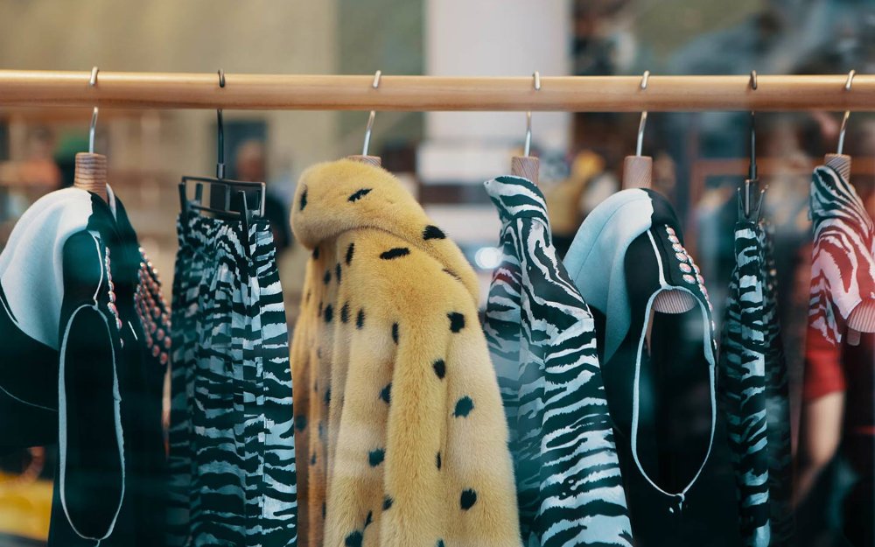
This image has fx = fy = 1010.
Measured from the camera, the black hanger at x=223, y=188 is 1.40 m away.
